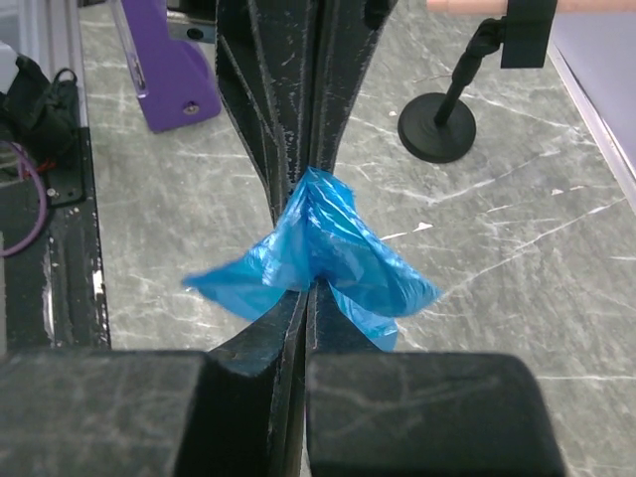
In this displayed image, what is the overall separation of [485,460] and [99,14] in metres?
0.805

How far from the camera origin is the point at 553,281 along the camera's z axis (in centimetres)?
49.8

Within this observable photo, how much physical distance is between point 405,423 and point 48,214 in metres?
0.618

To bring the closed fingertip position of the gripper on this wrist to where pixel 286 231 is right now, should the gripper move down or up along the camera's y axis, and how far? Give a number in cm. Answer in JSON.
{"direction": "up", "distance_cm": 2.0}

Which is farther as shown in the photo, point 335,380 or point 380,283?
point 380,283

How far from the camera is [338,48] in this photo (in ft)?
0.364

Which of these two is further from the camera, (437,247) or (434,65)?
(434,65)

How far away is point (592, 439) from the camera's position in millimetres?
443

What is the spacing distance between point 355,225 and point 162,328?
43.0 centimetres

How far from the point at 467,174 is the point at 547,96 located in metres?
0.189

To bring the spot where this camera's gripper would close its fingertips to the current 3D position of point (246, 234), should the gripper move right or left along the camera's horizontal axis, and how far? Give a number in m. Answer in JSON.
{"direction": "left", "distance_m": 0.098}

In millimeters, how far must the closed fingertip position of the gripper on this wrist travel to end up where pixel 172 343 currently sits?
387

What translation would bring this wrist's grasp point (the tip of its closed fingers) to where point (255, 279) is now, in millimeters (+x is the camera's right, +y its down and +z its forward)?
(-23, -1, 11)

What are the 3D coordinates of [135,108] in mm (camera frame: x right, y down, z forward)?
(-281, -189, 575)

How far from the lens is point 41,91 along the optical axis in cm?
45.9

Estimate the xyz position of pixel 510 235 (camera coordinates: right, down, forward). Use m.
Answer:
(0.246, -0.002, 0.517)

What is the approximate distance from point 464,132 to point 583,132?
0.183 meters

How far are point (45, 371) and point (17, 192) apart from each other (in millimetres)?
637

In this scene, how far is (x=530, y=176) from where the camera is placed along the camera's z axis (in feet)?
1.783

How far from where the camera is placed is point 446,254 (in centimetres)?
50.8

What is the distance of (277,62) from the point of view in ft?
0.355

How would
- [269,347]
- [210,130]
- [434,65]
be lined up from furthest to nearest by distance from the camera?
[434,65]
[210,130]
[269,347]

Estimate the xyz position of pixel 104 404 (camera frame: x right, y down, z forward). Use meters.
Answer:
(-0.018, 0.014, 0.031)

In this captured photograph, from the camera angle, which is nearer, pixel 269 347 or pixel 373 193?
pixel 269 347

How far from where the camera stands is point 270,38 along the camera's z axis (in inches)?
4.13

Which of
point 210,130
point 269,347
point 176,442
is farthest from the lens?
point 210,130

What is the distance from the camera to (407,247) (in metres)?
0.511
